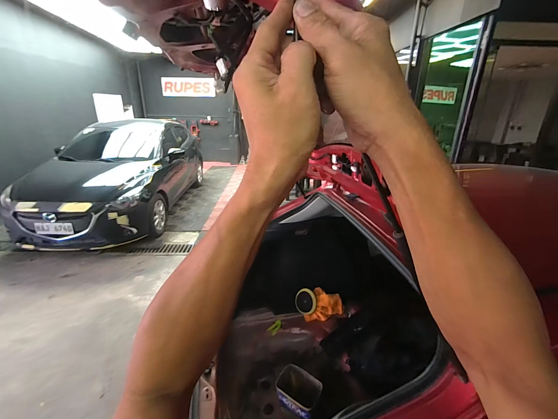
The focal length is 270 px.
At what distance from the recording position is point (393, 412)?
1.898 feet

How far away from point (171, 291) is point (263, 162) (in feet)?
0.484

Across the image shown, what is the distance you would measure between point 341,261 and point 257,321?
2.052ft

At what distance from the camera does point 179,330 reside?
0.812 ft

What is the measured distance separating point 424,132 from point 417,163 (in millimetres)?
24

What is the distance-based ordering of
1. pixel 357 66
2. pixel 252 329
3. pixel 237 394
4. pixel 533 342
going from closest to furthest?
pixel 357 66 → pixel 533 342 → pixel 237 394 → pixel 252 329

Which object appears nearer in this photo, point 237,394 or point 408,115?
point 408,115

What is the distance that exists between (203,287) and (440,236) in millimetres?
213

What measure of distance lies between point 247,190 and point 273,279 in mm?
1797

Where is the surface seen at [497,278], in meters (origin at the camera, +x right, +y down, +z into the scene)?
(0.185, 0.058, 0.231)

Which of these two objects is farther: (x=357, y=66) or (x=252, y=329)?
(x=252, y=329)

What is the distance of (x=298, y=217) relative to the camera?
5.016 feet

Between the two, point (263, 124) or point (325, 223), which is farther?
point (325, 223)

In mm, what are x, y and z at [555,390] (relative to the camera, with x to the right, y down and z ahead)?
(219, 144, 216)

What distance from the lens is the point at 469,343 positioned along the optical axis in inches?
10.00

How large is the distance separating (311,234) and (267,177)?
1572 millimetres

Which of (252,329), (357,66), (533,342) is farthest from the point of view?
(252,329)

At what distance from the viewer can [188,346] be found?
0.829ft

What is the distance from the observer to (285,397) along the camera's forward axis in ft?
3.648

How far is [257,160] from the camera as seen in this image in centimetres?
22.0

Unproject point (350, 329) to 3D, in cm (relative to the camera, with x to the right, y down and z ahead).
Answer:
(40.0, 67.7, 154.1)

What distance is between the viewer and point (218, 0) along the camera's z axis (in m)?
0.343

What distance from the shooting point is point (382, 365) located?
1.249m
